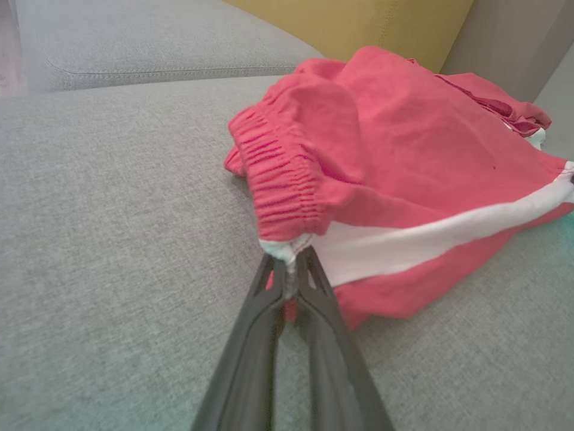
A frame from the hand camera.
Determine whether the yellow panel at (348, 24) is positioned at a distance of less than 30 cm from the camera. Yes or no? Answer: no
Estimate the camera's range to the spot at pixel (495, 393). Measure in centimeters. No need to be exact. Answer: about 12 cm
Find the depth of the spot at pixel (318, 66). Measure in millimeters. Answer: about 178 mm
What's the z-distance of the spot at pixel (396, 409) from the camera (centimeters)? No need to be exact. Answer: about 10 cm
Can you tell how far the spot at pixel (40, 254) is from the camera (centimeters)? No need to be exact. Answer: about 12 cm
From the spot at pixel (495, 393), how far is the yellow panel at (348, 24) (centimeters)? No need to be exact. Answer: about 74 cm
